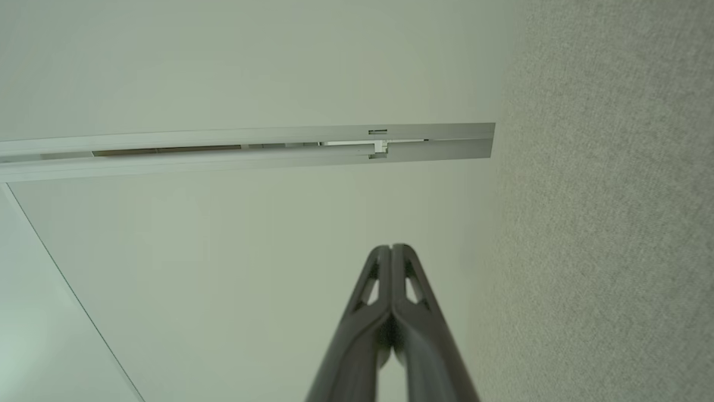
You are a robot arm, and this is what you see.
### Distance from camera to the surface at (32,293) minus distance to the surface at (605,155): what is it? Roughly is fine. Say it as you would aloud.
Seventy-seven centimetres

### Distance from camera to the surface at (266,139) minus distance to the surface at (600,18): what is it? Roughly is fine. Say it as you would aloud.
Fifty-four centimetres

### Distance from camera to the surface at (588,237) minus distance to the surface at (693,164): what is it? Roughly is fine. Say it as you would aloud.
Seven centimetres

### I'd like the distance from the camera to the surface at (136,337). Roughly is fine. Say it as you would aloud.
One hundred six centimetres

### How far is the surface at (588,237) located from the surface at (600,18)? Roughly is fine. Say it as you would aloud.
Twelve centimetres

